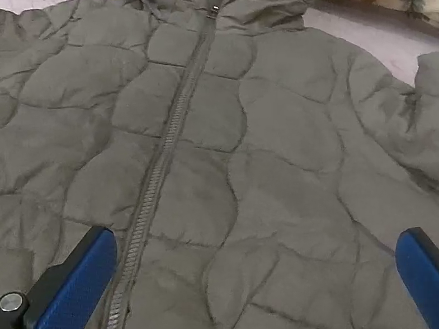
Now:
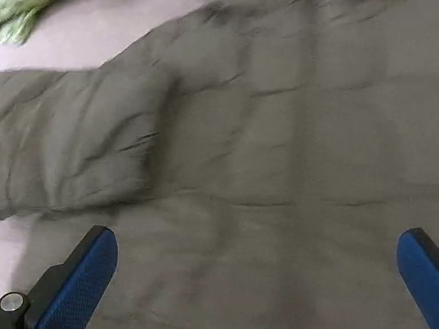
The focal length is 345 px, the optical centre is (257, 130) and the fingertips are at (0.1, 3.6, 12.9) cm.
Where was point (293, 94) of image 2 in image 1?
[180, 69]
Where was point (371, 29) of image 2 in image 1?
[252, 43]
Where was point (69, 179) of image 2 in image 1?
out of view
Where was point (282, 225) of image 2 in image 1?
[147, 149]
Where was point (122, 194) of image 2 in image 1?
[23, 100]
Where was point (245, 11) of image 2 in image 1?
[159, 4]
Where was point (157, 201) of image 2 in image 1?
[52, 109]
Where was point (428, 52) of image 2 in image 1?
[291, 69]
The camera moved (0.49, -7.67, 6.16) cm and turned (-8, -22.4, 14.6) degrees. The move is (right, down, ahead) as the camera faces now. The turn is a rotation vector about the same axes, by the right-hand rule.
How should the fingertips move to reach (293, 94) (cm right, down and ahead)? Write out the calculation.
Same point in image 1: (180, 69)
Lens distortion: small
Without the rotation = (180, 69) rotated by (8, 22.4, -14.6) degrees = (296, 24)
Shift in y = 24 − 94 = -70 px
Pixels from centre = 24 − 130 = -106 px
Depth = (focal length × move down − pixels from centre × move ahead) / shift = (345 × (-7.67) − (-106) × 6.16) / (-70) = (-2646.15 − (-652.96)) / (-70) = -1993.19 / (-70) = 28.5 cm
Right of the camera = (x − centre x) × depth / focal length = (293 − 257) × 28.5 / 345 = 3.0 cm
Down from the camera = (y − centre y) × depth / focal length = (94 − 130) × 28.5 / 345 = -3.0 cm
From the fingertips = (right, down, depth) − fingertips = (3.0, -3.0, 28.5) − (0.1, 3.6, 12.9) = (2.9, -6.6, 15.6) cm
Between the fingers? no
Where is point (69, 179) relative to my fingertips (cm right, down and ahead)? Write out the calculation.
Same point in image 1: out of view, so can't triangulate
Depth by eye ≈ 25.1 cm
Right of the camera ≈ -15.5 cm
Down from the camera ≈ 4.0 cm
From the fingertips = (right, down, depth) − fingertips = (-15.5, 4.0, 25.1) − (0.1, 3.6, 12.9) = (-15.6, 0.4, 12.2) cm
Between the fingers? no
